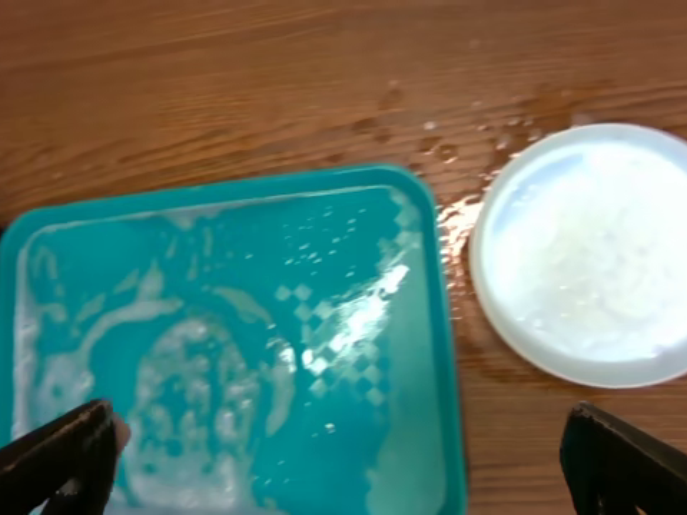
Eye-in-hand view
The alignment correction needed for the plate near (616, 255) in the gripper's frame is 0.202 m to the right and 0.069 m down.
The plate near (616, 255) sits 0.320 m from the gripper's fingertips.
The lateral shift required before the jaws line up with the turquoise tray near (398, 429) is 0.046 m to the right.
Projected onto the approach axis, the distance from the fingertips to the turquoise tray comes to 0.199 m.
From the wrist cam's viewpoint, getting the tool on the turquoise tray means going down.
